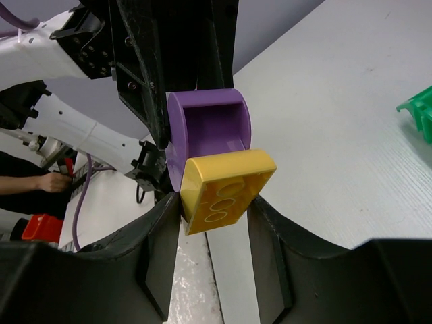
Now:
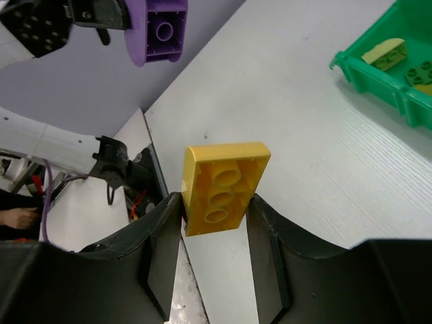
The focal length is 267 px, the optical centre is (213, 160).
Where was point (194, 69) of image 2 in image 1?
[241, 79]
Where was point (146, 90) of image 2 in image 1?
hidden
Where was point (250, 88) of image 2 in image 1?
[300, 111]
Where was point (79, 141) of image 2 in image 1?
[123, 144]
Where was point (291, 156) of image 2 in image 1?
[339, 195]
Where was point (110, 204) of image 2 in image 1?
[139, 202]
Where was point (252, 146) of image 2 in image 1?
moved
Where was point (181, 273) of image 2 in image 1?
[206, 290]
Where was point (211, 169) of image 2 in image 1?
moved
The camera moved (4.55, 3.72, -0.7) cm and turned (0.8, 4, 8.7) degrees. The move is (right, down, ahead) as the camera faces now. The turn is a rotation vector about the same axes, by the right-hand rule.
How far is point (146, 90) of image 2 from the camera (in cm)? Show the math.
Same point in image 1: hidden, so can't triangulate
Depth ≈ 80.5 cm
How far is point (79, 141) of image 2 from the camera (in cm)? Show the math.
Same point in image 1: (123, 144)
Lens distortion: small
With the camera's turn undone = (123, 144) rotated by (-0.8, -4, -8.7) degrees = (101, 163)
Disparity in x = 101 - 79 = 22 px
Pixels from centre = 101 - 213 = -112 px
Depth = (focal length · move right - pixels from centre · move ahead) / disparity = (267 · 4.55 - (-112) · (-0.7)) / 22 = (1214.85 - 78.4) / 22 = 1136.45 / 22 = 51.7 cm
